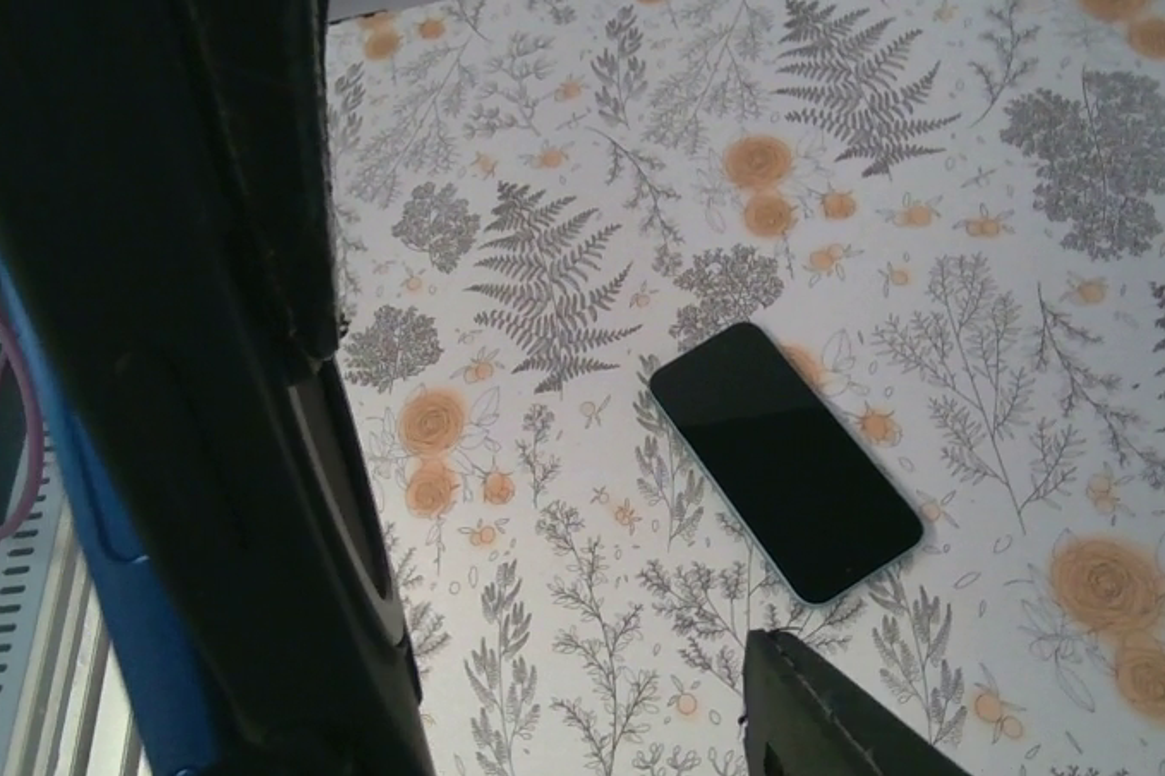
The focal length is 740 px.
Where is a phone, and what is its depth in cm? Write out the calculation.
Location: (833, 522)
Endpoints: (702, 343), (870, 573)
Size in the image = sqrt((870 - 702)**2 + (573 - 343)**2) = 285 px
True size ~ 14.3 cm
Distance = focal length * true size / size in the image = 740 * 14.3 / 285 = 37.1 cm
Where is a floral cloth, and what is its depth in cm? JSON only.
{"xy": [959, 184], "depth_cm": 41.5}
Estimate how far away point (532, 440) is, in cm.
40.6
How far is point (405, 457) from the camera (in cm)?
41.8
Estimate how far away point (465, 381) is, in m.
0.428
